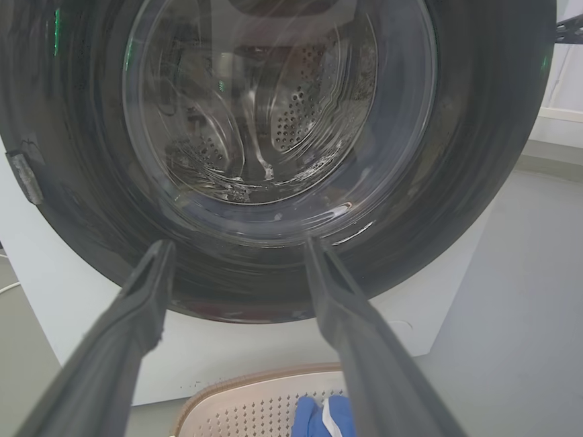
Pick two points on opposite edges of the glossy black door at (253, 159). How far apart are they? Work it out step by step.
True size ~ 48.2 cm
Endpoints: (8, 159), (518, 159)
Size in the image = 518 - 8 = 510 px
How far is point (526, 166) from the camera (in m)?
1.393
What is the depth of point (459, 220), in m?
0.365
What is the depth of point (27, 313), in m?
0.751
